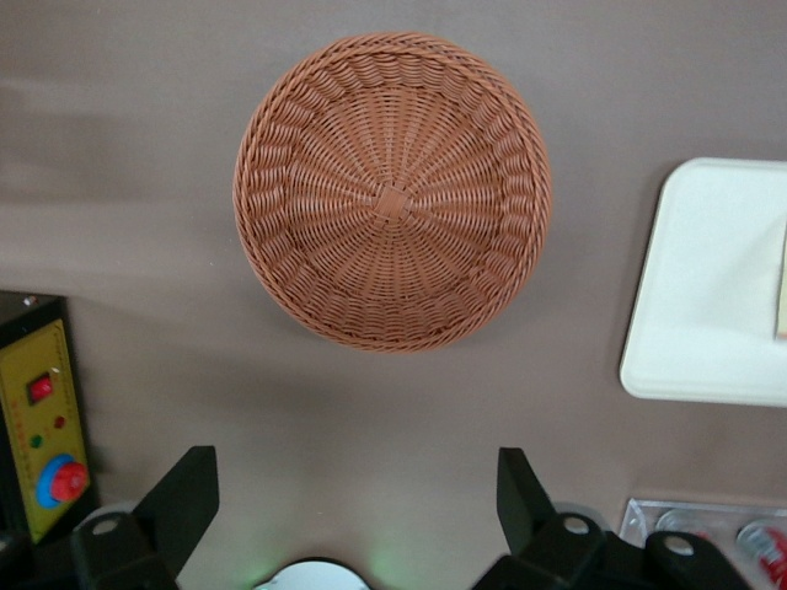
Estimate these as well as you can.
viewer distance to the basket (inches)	19
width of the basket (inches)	11
